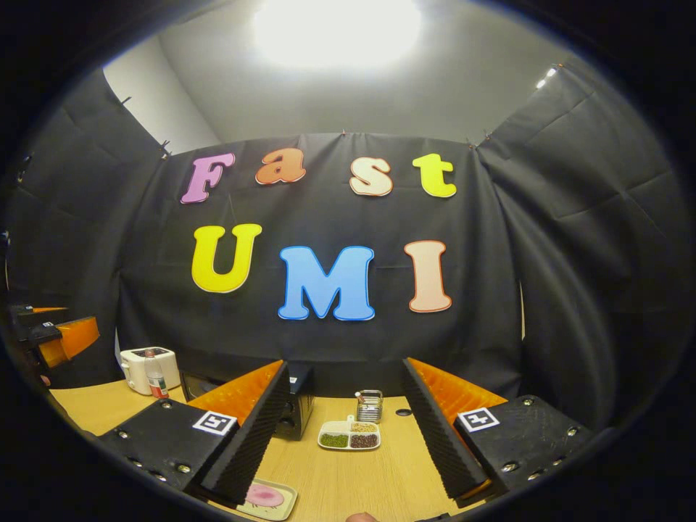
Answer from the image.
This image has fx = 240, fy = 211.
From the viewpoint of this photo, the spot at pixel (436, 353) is 0.743 m away.
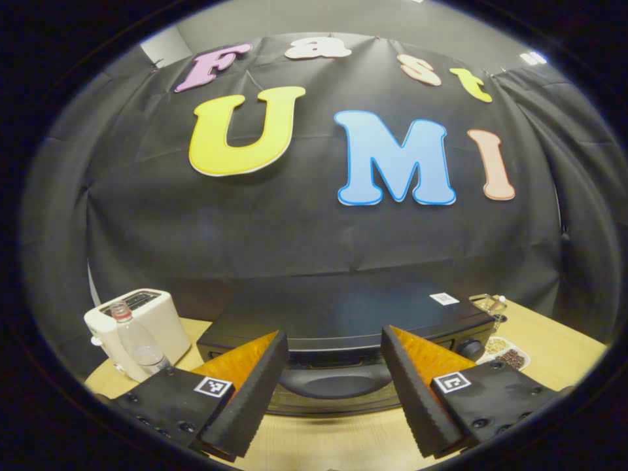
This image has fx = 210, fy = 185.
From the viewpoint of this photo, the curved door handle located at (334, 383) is 0.152 m away.
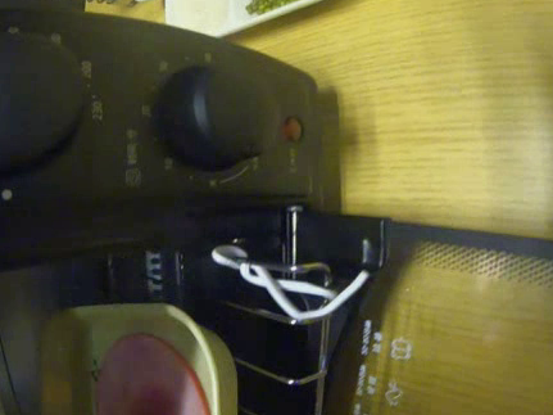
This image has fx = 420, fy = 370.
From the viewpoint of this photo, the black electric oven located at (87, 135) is 0.098 m away.
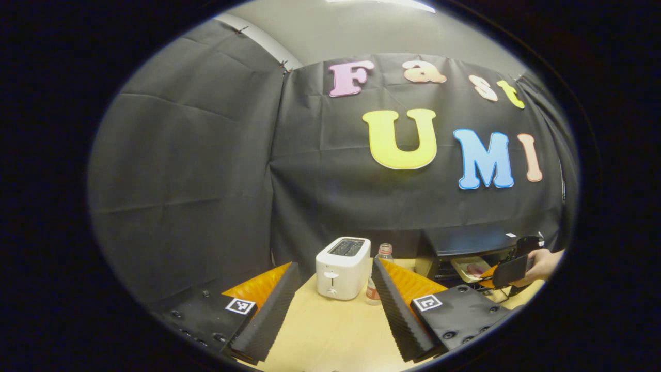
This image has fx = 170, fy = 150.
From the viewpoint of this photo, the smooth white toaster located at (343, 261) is 0.399 m away.
